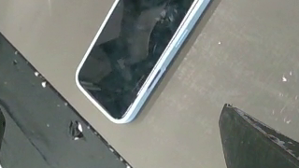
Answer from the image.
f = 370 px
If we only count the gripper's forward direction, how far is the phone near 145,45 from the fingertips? 13.2 cm
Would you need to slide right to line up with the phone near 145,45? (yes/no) yes
